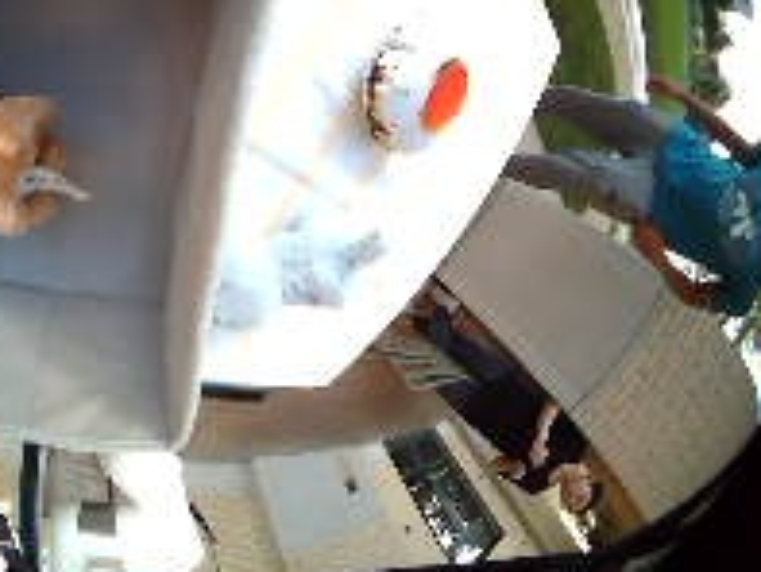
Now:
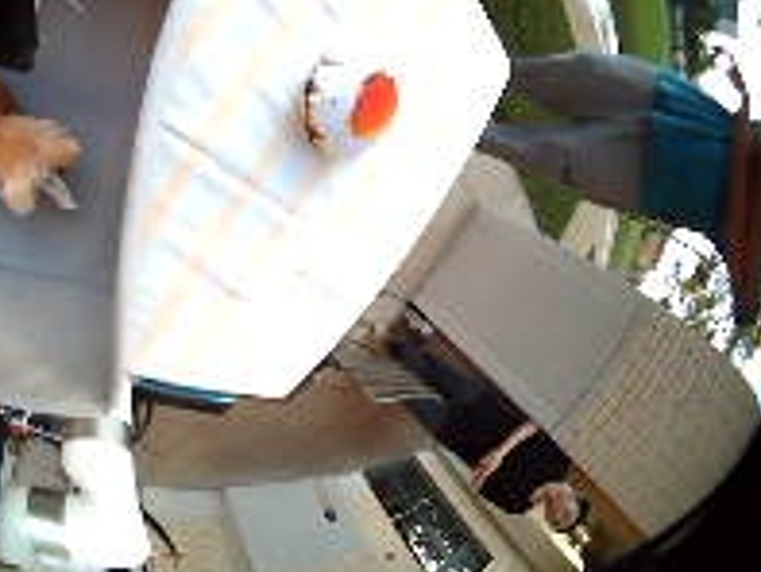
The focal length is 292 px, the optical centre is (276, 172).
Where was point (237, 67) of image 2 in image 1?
[290, 51]
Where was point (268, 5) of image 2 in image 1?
out of view
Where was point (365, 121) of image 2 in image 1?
[436, 113]
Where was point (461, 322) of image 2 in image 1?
[487, 299]
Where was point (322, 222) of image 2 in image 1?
[377, 216]
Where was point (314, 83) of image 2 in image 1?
[382, 70]
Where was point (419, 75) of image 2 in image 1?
[479, 56]
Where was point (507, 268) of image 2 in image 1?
[535, 244]
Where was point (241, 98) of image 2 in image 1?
[295, 87]
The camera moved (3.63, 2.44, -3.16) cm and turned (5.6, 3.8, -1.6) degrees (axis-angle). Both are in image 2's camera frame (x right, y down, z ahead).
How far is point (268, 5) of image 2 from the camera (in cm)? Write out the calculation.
In image 1: out of view, so can't triangulate
Depth: about 25.9 cm
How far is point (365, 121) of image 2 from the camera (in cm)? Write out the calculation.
In image 1: (436, 113)
Lens distortion: too large to triangulate
Depth: about 25.9 cm
